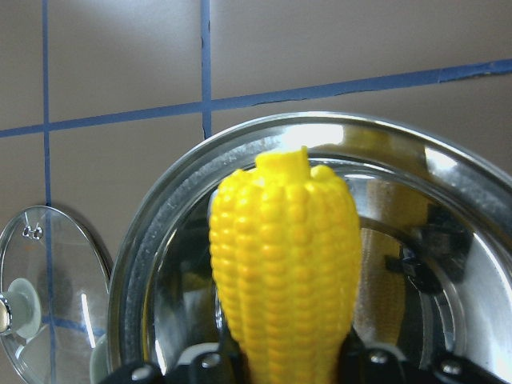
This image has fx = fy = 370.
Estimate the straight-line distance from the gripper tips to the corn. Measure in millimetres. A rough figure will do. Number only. 54
